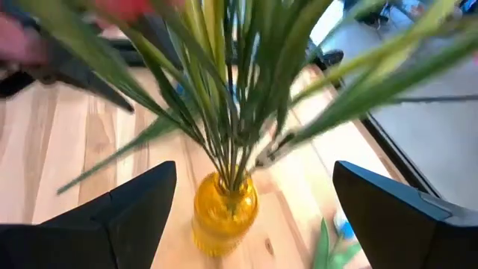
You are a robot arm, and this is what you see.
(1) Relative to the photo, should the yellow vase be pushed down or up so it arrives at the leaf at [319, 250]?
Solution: Down.
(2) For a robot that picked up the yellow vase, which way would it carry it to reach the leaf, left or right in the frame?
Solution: Right.
